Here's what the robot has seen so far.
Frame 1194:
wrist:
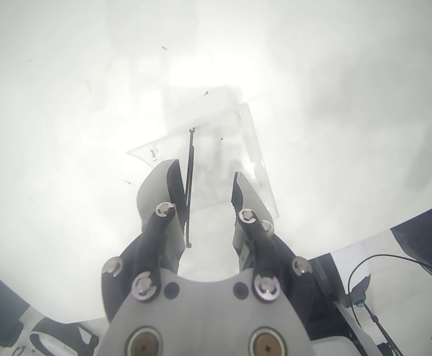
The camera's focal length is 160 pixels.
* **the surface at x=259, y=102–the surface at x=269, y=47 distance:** 40 millimetres
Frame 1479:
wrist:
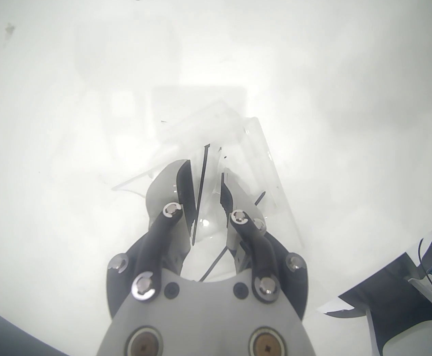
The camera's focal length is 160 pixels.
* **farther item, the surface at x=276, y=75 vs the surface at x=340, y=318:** the surface at x=340, y=318
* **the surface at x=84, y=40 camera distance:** 100 millimetres
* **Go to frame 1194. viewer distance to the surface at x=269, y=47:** 123 millimetres
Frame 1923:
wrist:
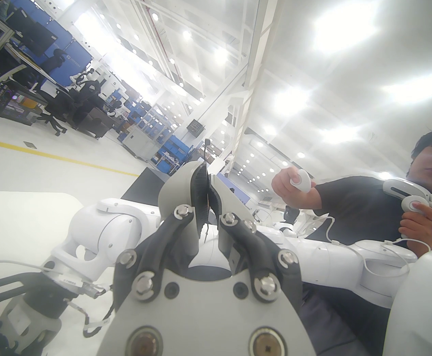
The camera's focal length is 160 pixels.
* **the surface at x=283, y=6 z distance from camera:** 2708 millimetres
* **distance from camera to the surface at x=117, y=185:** 2753 millimetres
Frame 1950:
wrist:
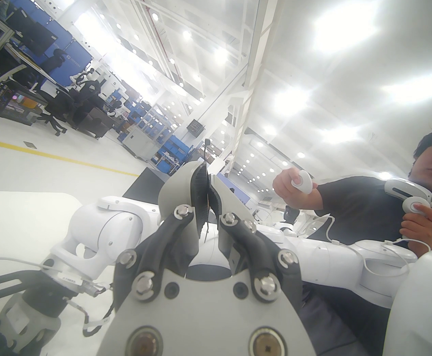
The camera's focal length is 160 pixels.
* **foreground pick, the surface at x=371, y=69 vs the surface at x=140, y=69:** the surface at x=371, y=69
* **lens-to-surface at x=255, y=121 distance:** 6001 millimetres
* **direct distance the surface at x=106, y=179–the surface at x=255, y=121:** 5163 millimetres
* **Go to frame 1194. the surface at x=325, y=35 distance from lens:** 118 millimetres
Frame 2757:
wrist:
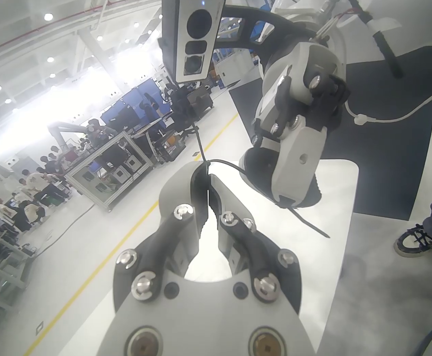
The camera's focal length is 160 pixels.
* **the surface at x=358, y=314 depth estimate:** 677 millimetres
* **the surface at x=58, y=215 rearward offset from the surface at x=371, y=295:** 3926 millimetres
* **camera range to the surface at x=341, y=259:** 318 millimetres
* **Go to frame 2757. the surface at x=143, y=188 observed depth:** 2971 millimetres
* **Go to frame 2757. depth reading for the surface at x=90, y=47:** 4726 millimetres
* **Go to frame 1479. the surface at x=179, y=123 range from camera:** 121 millimetres
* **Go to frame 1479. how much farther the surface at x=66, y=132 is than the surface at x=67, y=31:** 27 millimetres
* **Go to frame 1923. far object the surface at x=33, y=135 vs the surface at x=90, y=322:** the surface at x=33, y=135
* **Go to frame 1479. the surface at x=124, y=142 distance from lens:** 127 millimetres
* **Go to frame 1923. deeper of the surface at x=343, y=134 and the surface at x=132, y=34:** the surface at x=132, y=34
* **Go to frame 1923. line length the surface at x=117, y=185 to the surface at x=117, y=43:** 5870 millimetres
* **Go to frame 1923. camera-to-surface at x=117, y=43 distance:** 5360 millimetres
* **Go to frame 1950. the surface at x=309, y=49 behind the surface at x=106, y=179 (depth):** 462 millimetres
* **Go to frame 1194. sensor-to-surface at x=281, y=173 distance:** 162 millimetres
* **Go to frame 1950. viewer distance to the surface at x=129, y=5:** 4491 millimetres
